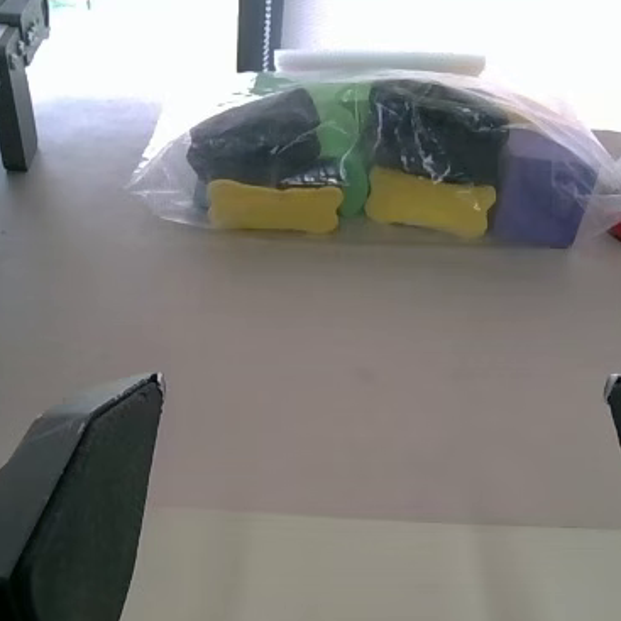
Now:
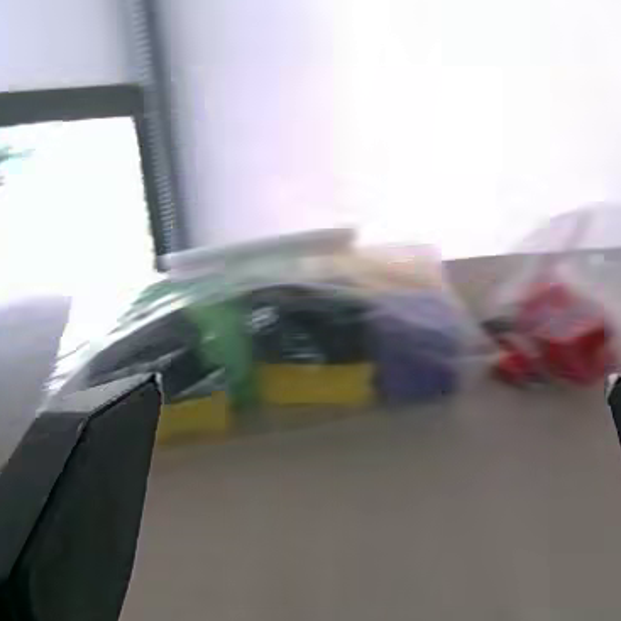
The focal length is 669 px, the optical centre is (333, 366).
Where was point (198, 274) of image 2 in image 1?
[309, 74]
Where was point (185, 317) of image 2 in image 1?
[307, 95]
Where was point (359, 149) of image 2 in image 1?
out of view
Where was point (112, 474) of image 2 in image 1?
on the gripper
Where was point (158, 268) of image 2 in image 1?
[263, 68]
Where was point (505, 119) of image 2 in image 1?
out of view
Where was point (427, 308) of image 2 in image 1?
[570, 137]
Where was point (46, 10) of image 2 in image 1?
out of view
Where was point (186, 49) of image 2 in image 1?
out of view
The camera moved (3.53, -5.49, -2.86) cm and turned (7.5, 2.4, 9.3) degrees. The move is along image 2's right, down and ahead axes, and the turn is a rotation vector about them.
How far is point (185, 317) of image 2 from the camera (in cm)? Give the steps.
In image 1: (307, 95)
Lens distortion: small
With the camera's turn undone = (307, 95) rotated by (-7.5, -2.4, -9.3) degrees = (246, 201)
Disparity in y = 201 - 317 = -116 px
Pixels from centre = 201 - 366 = -165 px
Depth = (focal length * move down - pixels from centre * move ahead) / disparity = (669 * (-5.49) - (-165) * (-2.86)) / (-116) = (-3672.81 - 471.9) / (-116) = -4144.71 / (-116) = 35.7 cm
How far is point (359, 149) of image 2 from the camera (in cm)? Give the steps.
In image 1: out of view, so can't triangulate
Depth ≈ 67.5 cm
